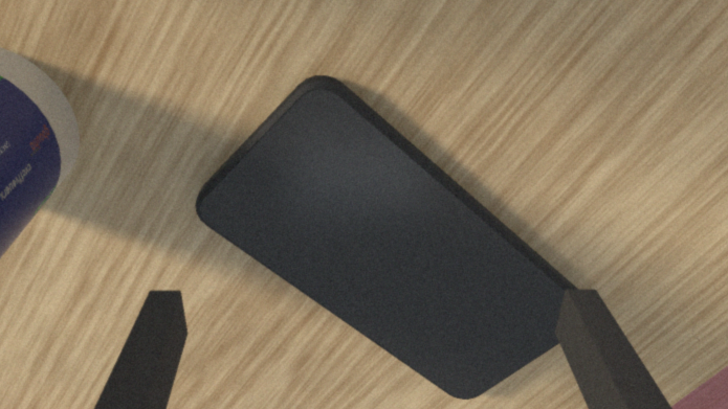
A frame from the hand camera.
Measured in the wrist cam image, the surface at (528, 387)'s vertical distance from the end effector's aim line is 0.099m down.
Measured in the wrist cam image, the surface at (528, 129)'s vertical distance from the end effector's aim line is 0.021m up.
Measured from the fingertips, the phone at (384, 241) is 0.057m away.
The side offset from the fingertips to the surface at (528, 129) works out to 0.053m right.
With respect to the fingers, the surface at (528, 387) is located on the right.
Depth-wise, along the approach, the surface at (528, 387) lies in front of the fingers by 0.061m.
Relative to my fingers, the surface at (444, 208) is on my right.
